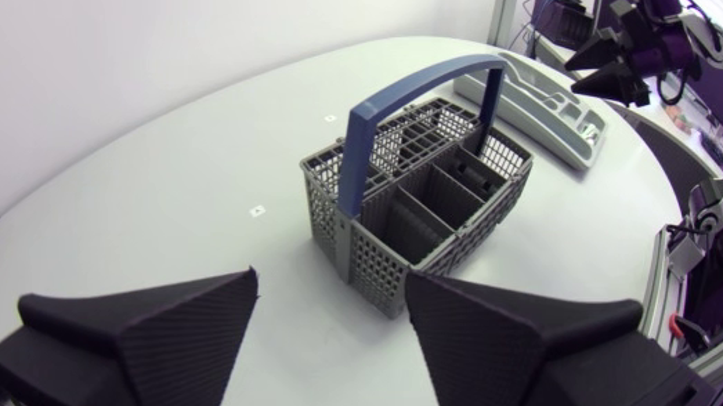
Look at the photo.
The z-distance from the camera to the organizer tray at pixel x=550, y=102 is 58.5 cm.
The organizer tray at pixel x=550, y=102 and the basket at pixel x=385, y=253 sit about 59.4 cm from each other.
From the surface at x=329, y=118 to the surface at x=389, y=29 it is 54.1 cm.
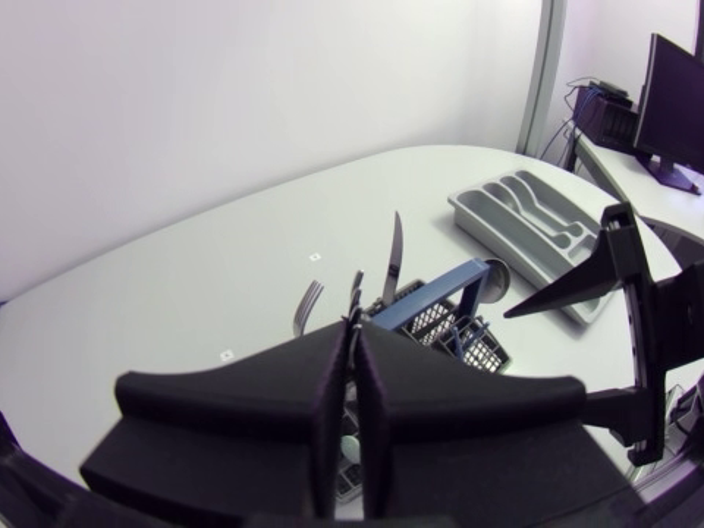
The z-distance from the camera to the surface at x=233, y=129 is 62.8 cm.
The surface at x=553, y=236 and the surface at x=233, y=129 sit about 69.8 cm from each other.
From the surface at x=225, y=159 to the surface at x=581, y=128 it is 138.9 cm.
